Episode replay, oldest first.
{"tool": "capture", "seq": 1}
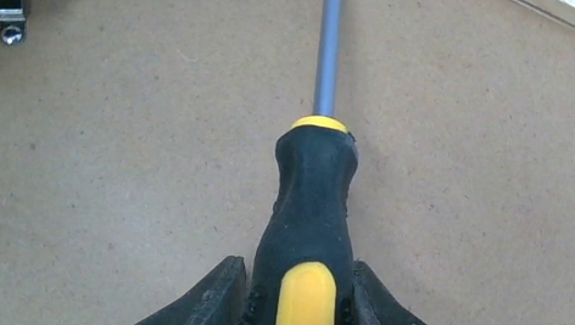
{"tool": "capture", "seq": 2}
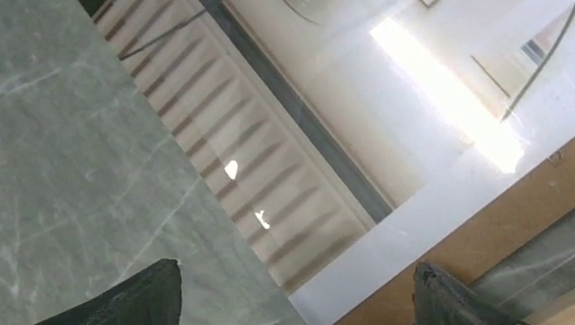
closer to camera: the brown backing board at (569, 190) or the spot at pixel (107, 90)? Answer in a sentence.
The brown backing board at (569, 190) and the spot at pixel (107, 90) differ in depth, and the closer of them is the brown backing board at (569, 190).
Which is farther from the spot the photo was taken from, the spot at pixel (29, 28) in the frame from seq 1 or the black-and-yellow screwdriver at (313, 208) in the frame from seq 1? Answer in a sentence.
Of the pair the spot at pixel (29, 28) in the frame from seq 1 and the black-and-yellow screwdriver at (313, 208) in the frame from seq 1, the one farther out is the spot at pixel (29, 28) in the frame from seq 1.
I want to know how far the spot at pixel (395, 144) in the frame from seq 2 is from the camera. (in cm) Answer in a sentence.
The depth at the spot at pixel (395, 144) in the frame from seq 2 is 16.6 centimetres.
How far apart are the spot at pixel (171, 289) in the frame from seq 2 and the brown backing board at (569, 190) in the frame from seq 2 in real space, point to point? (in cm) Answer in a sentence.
The distance separating the spot at pixel (171, 289) in the frame from seq 2 and the brown backing board at (569, 190) in the frame from seq 2 is roughly 11.3 centimetres.
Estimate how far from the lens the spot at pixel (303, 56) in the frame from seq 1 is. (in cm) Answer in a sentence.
The depth at the spot at pixel (303, 56) in the frame from seq 1 is 18.0 centimetres.
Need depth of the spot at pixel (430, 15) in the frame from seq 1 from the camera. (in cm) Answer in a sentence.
From the lens, the spot at pixel (430, 15) in the frame from seq 1 is about 19.0 centimetres away.
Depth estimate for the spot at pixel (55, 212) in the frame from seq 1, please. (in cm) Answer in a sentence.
The spot at pixel (55, 212) in the frame from seq 1 has a depth from the camera of 15.7 centimetres.
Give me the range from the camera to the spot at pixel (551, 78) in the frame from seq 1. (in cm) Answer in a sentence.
The spot at pixel (551, 78) in the frame from seq 1 lies at roughly 18.8 centimetres from the camera.
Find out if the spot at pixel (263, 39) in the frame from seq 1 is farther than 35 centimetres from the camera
No
